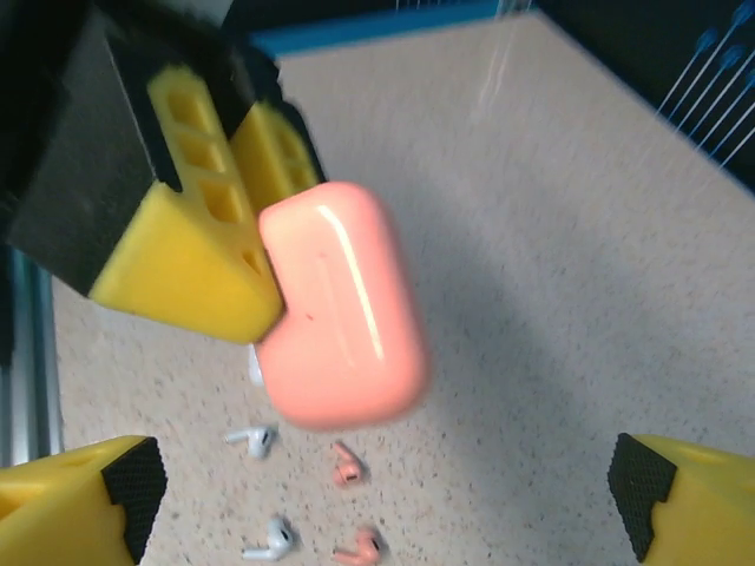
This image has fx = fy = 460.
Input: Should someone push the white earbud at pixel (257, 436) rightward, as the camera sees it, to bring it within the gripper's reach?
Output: yes
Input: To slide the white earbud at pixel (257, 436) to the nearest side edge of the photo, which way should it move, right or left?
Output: left
